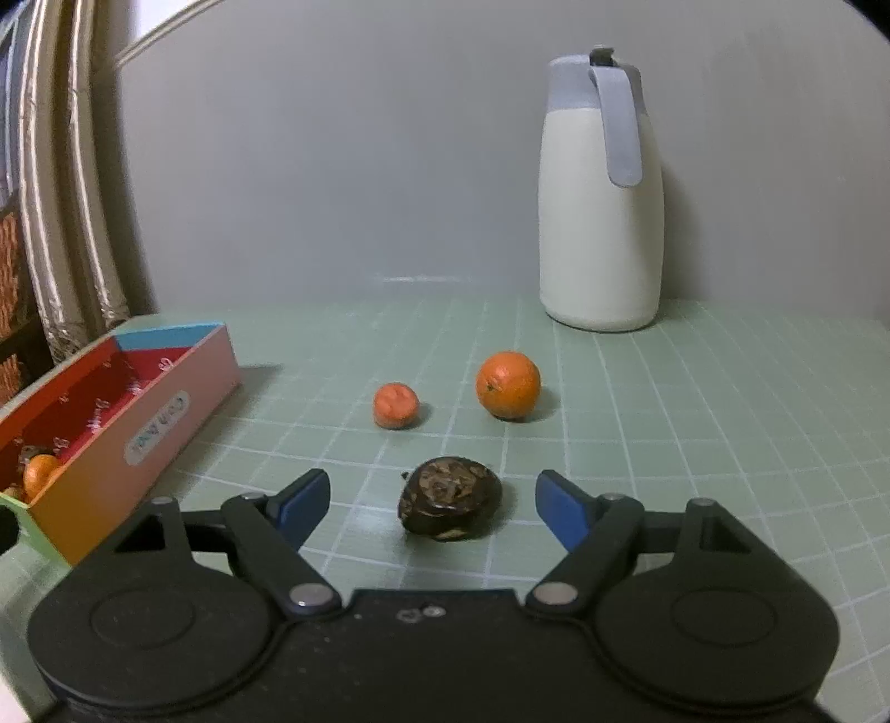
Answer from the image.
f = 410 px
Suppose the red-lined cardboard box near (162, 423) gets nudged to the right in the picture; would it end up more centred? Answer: Yes
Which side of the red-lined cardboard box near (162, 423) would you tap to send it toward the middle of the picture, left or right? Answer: Left
